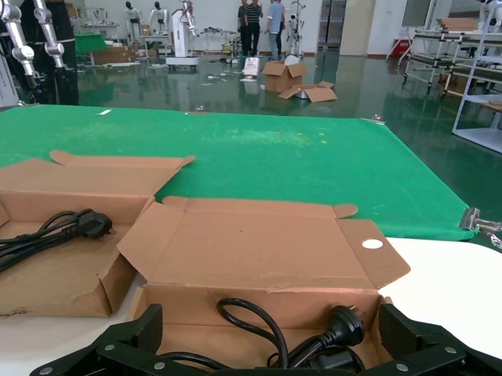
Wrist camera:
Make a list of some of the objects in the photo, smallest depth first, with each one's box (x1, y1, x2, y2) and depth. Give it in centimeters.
black power cable: [161, 298, 365, 371]; 28.5 cm
open brown cardboard box: [118, 197, 409, 368]; 35.5 cm
open brown cardboard box: [0, 151, 193, 317]; 37.8 cm
black power cable: [0, 209, 112, 273]; 44.3 cm
silver metal clamp: [459, 208, 502, 249]; 46.1 cm
green cloth: [0, 106, 474, 240]; 65.8 cm
white metal rack: [453, 0, 502, 154]; 260.8 cm
open brown cardboard box: [279, 81, 337, 103]; 354.5 cm
open brown cardboard box: [262, 61, 307, 93]; 371.7 cm
white metal rack: [402, 31, 468, 93]; 377.4 cm
green cloth: [75, 34, 107, 55]; 543.2 cm

